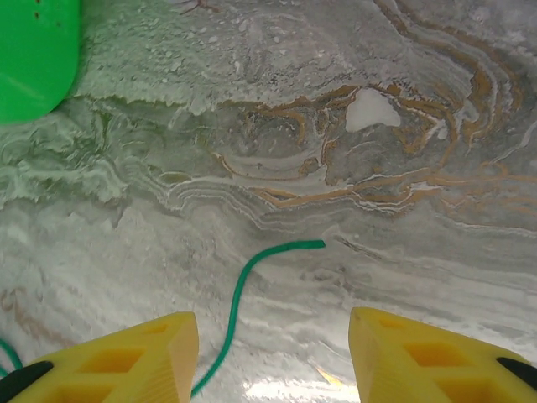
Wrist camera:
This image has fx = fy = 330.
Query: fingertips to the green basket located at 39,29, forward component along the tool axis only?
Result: 90 mm
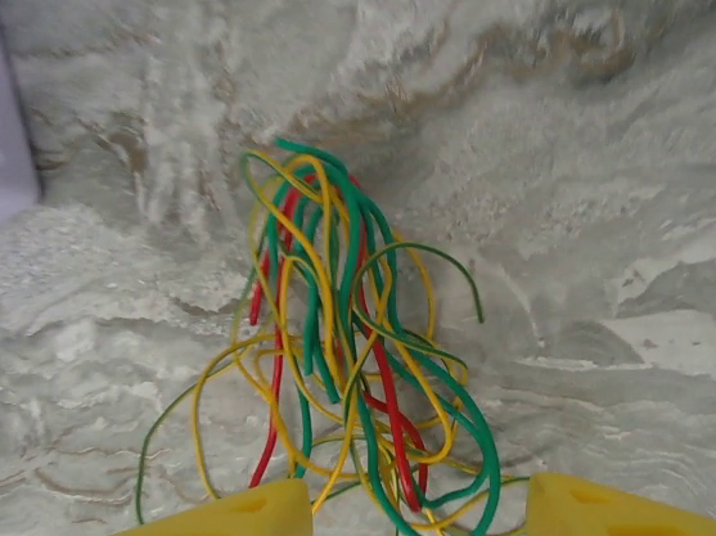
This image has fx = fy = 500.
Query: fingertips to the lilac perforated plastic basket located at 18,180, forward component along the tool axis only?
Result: 144 mm
